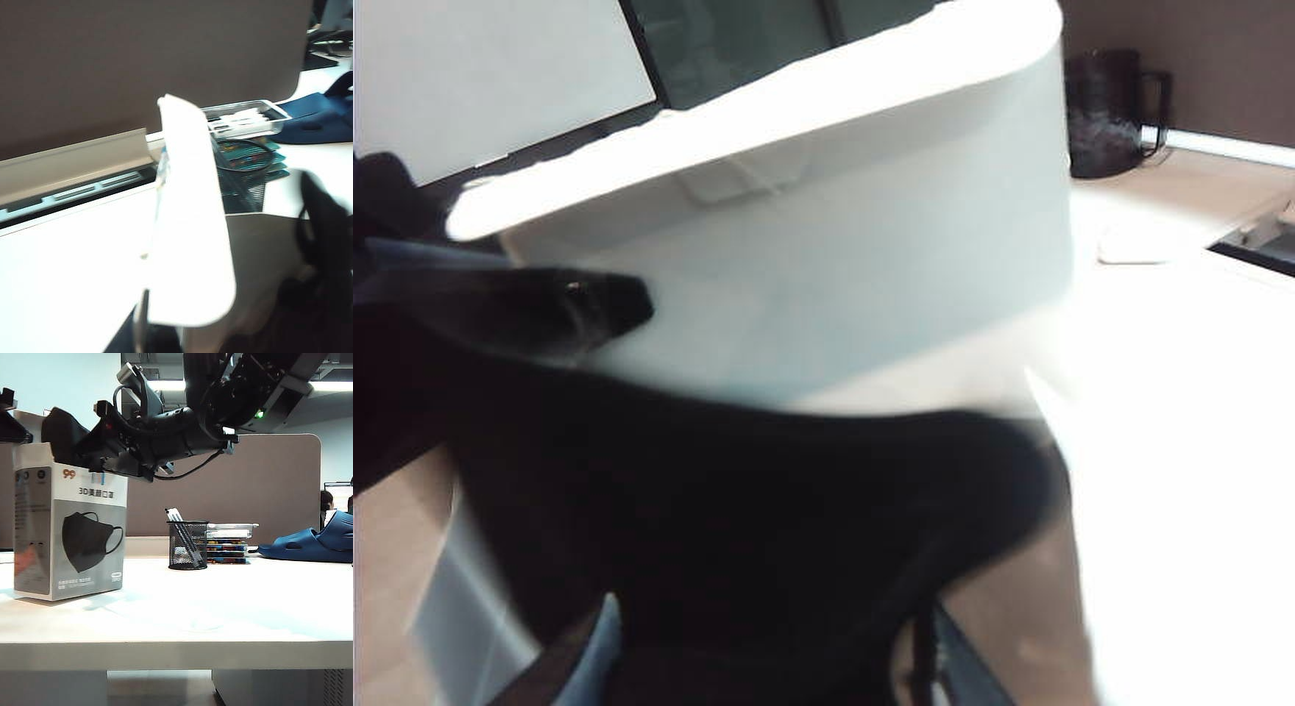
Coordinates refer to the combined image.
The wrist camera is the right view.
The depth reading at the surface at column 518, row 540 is 6.0 inches.
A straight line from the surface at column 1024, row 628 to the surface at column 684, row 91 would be 105.3 inches long.
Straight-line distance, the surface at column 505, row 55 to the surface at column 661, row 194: 97.5 inches.
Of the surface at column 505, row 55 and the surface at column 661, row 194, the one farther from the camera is the surface at column 505, row 55.
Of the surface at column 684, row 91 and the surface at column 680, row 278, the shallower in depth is the surface at column 680, row 278.
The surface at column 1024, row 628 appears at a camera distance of 11.4 inches.
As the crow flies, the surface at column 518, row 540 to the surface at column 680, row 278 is 2.8 inches.
